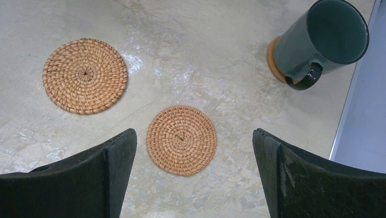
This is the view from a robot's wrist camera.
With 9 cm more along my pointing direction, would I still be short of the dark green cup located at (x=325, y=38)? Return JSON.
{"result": true}
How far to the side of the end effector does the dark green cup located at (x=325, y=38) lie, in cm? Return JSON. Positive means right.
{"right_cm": 20.1}
